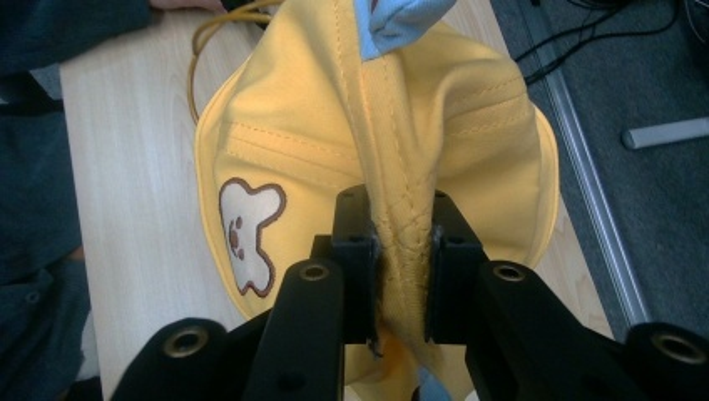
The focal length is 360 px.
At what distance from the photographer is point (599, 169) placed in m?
1.266

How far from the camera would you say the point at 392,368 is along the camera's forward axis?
0.092 meters

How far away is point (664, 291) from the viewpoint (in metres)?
1.207

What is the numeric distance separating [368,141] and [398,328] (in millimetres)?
45

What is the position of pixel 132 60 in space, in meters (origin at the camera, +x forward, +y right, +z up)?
(0.448, -0.274, 0.173)

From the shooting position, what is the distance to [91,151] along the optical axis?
420mm

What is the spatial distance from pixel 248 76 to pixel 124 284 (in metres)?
0.371

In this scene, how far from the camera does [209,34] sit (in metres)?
0.469

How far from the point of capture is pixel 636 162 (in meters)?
1.299

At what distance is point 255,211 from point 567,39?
1628mm

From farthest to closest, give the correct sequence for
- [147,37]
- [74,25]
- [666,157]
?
[666,157] → [147,37] → [74,25]

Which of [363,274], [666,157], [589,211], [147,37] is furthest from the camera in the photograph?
[666,157]

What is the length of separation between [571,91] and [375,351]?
152.2 cm

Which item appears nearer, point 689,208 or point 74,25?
point 74,25

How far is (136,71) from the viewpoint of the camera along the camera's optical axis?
1.463ft

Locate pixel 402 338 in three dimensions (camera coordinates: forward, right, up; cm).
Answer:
(8.8, 1.2, -3.4)

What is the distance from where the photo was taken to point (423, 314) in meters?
0.086

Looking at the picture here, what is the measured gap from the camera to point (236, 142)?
12.3cm

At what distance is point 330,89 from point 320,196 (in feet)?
0.101

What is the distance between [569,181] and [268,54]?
1352 mm

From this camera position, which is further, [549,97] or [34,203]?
[549,97]

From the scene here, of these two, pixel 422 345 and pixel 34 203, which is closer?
pixel 422 345

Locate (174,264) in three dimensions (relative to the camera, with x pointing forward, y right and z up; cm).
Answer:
(41.1, -20.3, -7.4)
